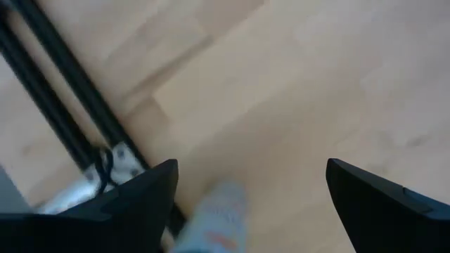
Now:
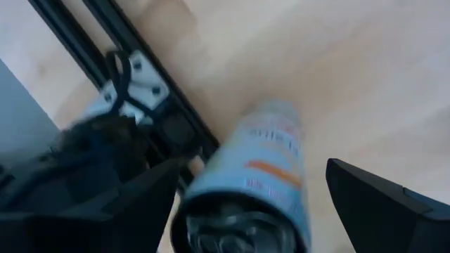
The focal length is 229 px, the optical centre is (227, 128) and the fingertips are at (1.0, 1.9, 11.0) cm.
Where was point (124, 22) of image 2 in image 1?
[113, 120]
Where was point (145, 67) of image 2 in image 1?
[127, 154]
